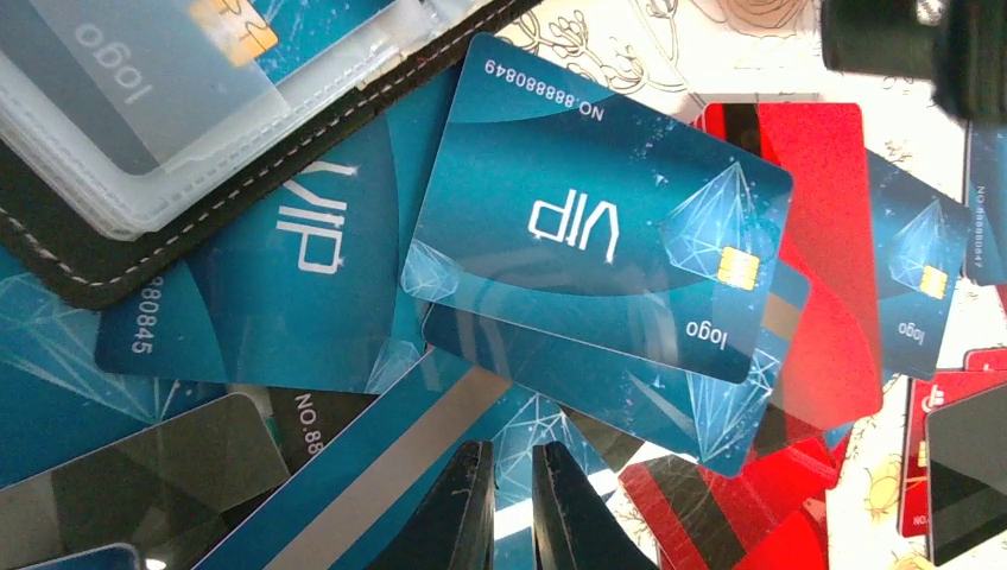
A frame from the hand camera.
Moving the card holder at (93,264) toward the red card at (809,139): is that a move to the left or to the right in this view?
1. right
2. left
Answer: 1
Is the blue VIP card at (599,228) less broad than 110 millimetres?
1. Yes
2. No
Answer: 1
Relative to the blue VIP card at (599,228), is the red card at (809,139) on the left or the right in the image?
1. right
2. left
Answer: 1
